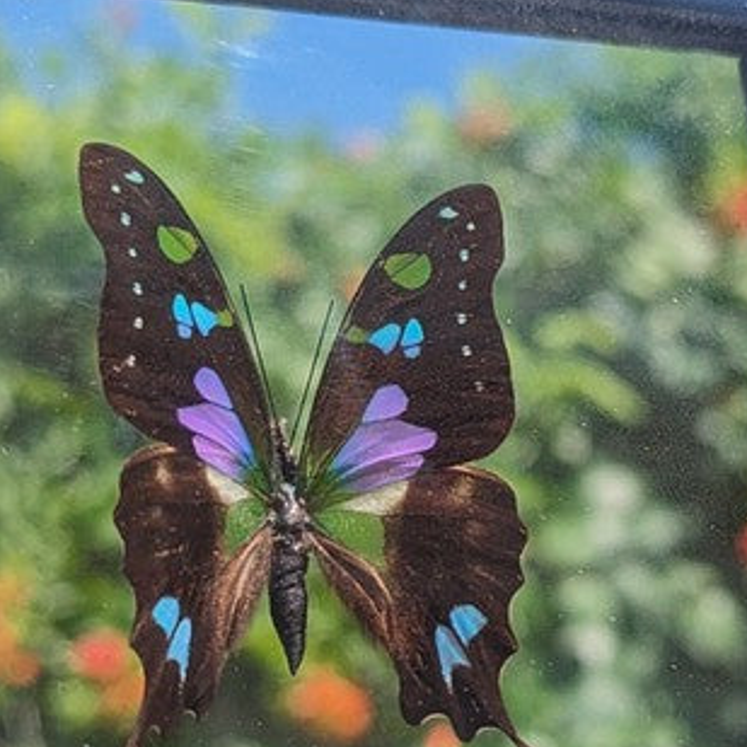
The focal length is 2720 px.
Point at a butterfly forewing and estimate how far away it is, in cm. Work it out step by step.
Pixel: (170, 325)
Edges: (100, 146), (242, 487)
Size in pixels = sqrt((242 - 100)^2 + (487 - 146)^2) = 369 px
Real size ≈ 3.6 cm
Distance from the camera = focal length * real size / size in pixels = 2720 * 3.6 / 369 = 26.5 cm
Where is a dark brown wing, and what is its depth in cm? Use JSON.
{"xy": [180, 588], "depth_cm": 26.2}
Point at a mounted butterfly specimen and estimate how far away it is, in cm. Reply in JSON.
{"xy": [342, 455], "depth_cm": 26.9}
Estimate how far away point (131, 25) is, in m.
0.274
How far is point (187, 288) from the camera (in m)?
0.268
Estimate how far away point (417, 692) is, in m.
0.267
